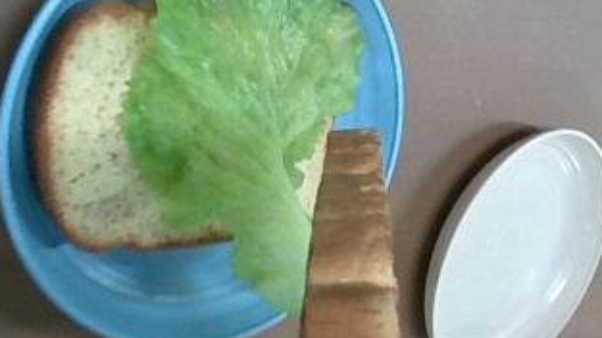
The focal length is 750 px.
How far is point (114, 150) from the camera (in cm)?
30.3
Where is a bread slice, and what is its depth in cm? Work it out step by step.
Location: (89, 179)
Edges: (68, 19), (146, 248)
Size in the image = sqrt((146 - 68)^2 + (248 - 19)^2) = 242 px
Real size ≈ 10.4 cm
Depth = focal length * real size / size in the image = 750 * 10.4 / 242 = 32.2 cm
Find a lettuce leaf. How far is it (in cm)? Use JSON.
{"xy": [250, 62], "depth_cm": 28.9}
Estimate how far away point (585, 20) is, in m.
0.533
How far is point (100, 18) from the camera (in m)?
0.280
